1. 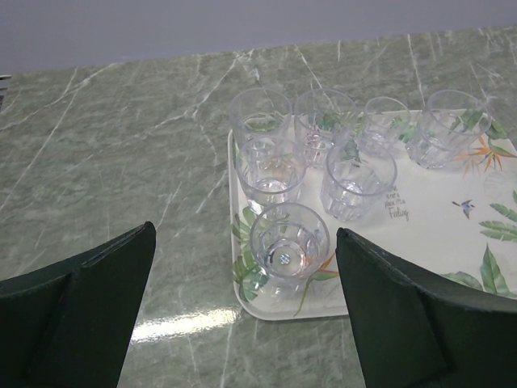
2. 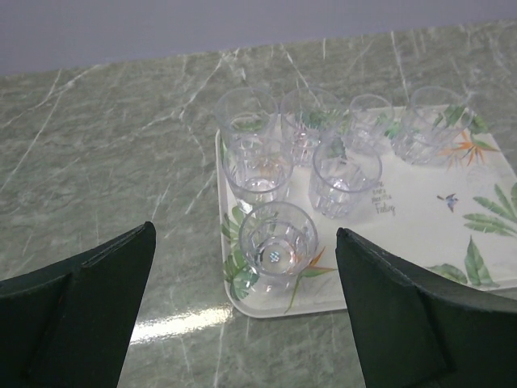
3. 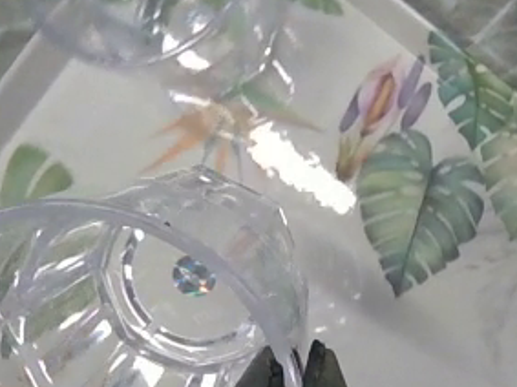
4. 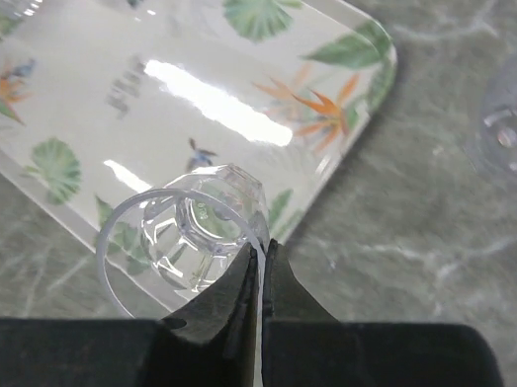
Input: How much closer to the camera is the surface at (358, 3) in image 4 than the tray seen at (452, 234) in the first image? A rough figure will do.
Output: 4in.
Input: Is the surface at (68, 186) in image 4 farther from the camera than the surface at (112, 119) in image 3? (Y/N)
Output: Y.
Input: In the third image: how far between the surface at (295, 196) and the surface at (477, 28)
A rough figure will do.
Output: 4in.
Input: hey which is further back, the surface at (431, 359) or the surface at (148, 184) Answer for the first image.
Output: The surface at (148, 184).
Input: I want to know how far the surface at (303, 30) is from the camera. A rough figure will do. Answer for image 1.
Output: 24in.
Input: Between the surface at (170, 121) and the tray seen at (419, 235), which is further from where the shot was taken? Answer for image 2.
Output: The surface at (170, 121).
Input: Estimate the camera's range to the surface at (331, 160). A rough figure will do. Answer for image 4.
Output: 13in.
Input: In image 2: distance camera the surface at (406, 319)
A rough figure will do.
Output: 3in.
